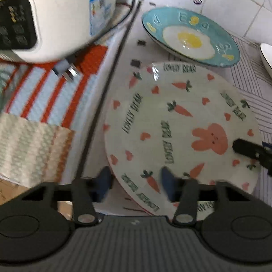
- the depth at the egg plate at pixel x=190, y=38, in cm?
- ~27cm
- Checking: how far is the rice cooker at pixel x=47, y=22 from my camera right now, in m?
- ~0.14m
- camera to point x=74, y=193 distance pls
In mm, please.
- ~79mm
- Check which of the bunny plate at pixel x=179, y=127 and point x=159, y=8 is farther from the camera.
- point x=159, y=8
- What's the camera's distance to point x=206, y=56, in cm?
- ~26cm
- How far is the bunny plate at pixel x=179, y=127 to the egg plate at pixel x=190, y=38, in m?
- ~0.20m
